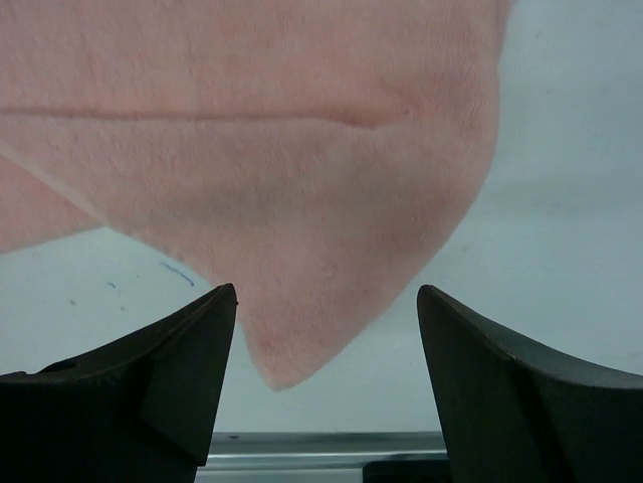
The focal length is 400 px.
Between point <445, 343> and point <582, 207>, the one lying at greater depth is point <582, 207>.
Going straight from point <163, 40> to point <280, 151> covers 8 cm.
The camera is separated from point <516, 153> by 21 cm.
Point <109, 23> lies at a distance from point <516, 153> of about 21 cm.
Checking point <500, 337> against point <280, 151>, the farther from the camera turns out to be point <280, 151>.
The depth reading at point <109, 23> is 19 cm.
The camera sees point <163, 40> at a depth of 19 cm.
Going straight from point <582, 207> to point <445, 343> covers 16 cm.
